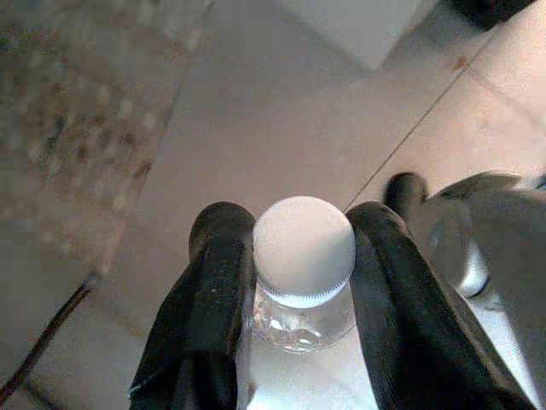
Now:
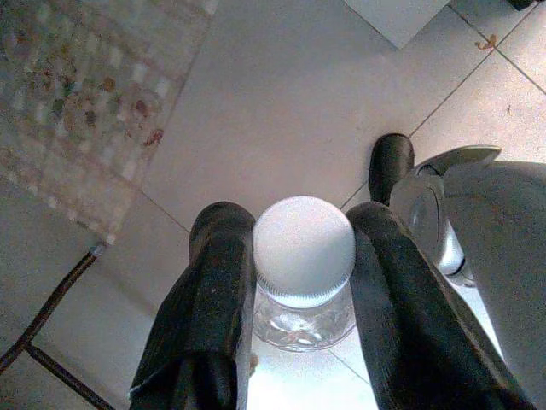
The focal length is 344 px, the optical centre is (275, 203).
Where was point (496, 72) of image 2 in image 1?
[470, 90]
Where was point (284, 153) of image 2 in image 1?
[269, 178]
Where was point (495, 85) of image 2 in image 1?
[469, 103]
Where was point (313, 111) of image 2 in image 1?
[294, 136]
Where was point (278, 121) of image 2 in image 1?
[261, 148]
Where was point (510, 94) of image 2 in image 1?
[486, 111]
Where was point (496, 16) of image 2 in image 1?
[462, 38]
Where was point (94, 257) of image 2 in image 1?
[87, 290]
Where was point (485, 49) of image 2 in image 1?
[456, 69]
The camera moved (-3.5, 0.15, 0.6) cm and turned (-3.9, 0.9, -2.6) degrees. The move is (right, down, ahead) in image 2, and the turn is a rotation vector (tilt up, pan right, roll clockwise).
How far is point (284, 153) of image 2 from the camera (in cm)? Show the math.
Match in image 1: (269, 178)
Lens distortion: small
Corrected for the turn = (269, 178) rotated by (3.9, -0.9, 2.6) degrees = (265, 154)
Shift in x = 265 - 284 = -19 px
Pixels from centre = 265 - 275 = -10 px
Depth = (focal length · move right - pixels from centre · move ahead) / shift = (344 · (-3.5) - (-10) · 0.6) / (-19) = (-1204 - (-6)) / (-19) = -1198 / (-19) = 63.1 cm
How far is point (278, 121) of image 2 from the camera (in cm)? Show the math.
Match in image 1: (261, 148)
Lens distortion: small
Corrected for the turn = (261, 148) rotated by (3.9, -0.9, 2.6) degrees = (258, 123)
Shift in x = 258 - 278 = -20 px
Pixels from centre = 258 - 275 = -17 px
Depth = (focal length · move right - pixels from centre · move ahead) / shift = (344 · (-3.5) - (-17) · 0.6) / (-20) = (-1204 - (-10.2)) / (-20) = -1193.8 / (-20) = 59.7 cm
